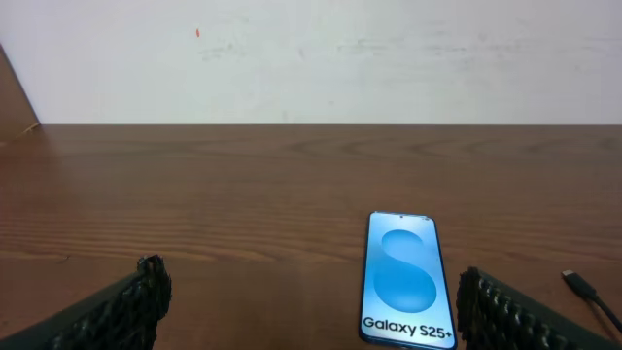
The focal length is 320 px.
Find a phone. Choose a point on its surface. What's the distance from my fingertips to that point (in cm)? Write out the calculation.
Where the fingertips would meet: pixel (310, 287), depth ≈ 9.5 cm
Phone: pixel (406, 320), depth ≈ 25.3 cm
Forward = object depth − fingertip depth = 25.3 − 9.5 = 15.8 cm
Right of the fingertips ≈ 7.6 cm
Down from the fingertips ≈ 8.3 cm
Straight-line distance = √(forward² + right² + down²) = √(15.8² + 7.6² + 8.3²) = 19.4 cm
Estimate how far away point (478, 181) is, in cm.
43.9
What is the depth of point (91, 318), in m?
0.068
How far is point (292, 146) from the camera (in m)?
0.534
